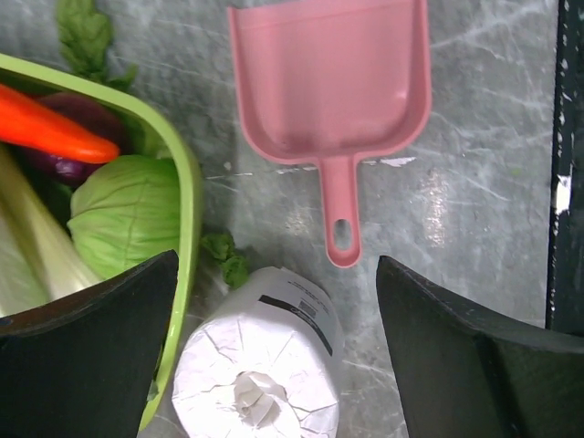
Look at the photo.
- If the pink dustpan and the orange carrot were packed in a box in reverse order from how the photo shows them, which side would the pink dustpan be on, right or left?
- left
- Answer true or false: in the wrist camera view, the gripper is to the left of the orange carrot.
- false
